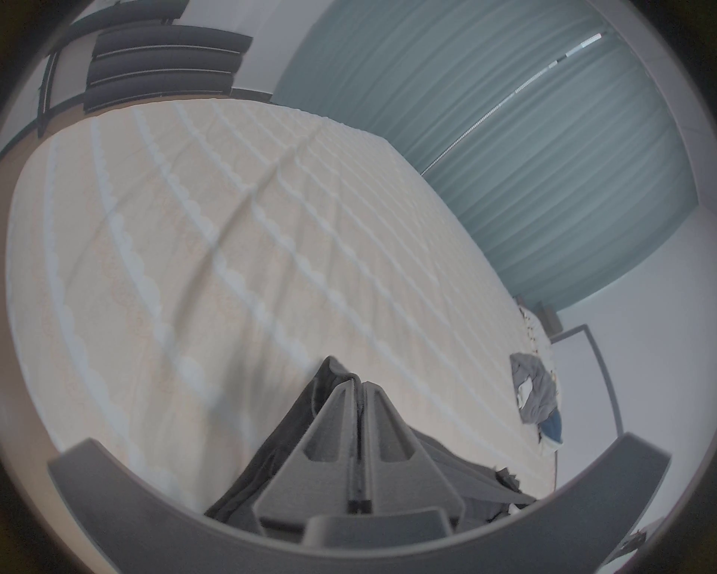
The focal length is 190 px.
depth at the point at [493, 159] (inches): 39
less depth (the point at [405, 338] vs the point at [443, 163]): point at [405, 338]
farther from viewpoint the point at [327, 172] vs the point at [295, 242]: point at [327, 172]
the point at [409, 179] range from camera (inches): 29
